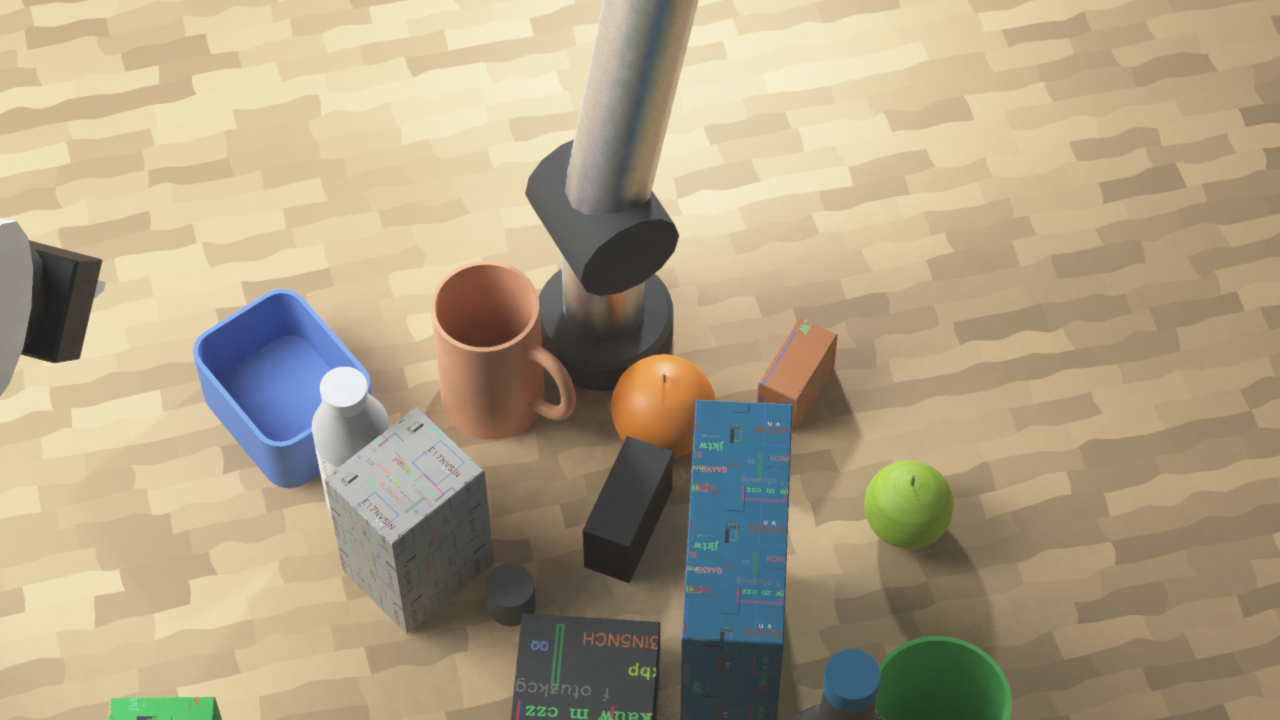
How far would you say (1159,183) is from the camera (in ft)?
6.709

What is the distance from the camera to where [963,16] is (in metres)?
2.129

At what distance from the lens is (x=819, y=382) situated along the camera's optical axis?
1935 millimetres

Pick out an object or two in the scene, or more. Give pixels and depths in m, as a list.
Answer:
- cylinder [510, 594]: 1.834 m

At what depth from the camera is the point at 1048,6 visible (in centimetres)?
213.4

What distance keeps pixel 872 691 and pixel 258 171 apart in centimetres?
76.0

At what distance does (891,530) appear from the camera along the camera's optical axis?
1849 millimetres

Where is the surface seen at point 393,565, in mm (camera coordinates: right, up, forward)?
(-157, -131, 1770)

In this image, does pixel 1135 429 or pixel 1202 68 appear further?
pixel 1202 68

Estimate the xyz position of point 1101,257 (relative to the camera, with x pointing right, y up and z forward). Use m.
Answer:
(0.334, 0.074, 2.010)

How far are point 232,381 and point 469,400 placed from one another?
0.597ft

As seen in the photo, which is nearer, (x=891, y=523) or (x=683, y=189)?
(x=891, y=523)

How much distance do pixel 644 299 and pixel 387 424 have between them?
22.5 centimetres

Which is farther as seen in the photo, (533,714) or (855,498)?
(855,498)

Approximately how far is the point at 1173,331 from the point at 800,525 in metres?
0.312

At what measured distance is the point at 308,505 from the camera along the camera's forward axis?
74.93 inches

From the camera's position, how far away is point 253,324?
1.939m

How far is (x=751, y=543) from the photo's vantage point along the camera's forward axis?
163.8 cm
